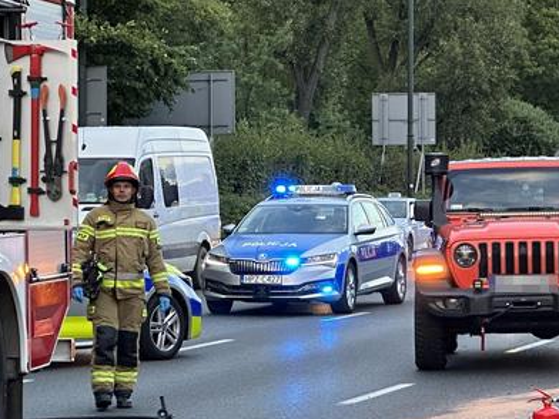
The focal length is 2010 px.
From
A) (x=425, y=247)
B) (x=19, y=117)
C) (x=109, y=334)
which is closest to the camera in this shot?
(x=19, y=117)

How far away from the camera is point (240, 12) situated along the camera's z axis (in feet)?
192

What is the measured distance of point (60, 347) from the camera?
13.2 metres

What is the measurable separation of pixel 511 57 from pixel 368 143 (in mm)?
8134

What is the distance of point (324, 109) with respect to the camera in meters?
77.9

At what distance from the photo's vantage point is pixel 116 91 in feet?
127

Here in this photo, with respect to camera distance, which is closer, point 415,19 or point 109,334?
point 109,334

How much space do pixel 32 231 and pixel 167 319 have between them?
7.14 m

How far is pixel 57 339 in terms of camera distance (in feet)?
42.3

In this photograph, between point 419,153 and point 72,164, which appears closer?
point 72,164

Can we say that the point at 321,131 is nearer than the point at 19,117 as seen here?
No

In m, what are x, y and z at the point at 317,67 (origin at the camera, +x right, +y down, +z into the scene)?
(1.31, -4.93, 70.00)

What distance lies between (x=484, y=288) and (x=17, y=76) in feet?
24.1

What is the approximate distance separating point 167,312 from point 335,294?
22.4 ft

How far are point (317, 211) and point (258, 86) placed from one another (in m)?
38.3

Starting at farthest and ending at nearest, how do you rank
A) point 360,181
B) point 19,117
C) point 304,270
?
point 360,181, point 304,270, point 19,117

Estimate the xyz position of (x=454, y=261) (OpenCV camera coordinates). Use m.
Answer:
(1.53, 0.46, 17.64)

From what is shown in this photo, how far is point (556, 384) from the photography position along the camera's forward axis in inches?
651

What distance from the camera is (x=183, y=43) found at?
50.2m

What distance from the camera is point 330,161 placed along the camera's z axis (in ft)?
179

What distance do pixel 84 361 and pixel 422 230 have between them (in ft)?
70.6

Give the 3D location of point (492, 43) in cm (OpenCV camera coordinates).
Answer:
(815, -636, 7693)

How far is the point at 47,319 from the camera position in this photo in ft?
41.1
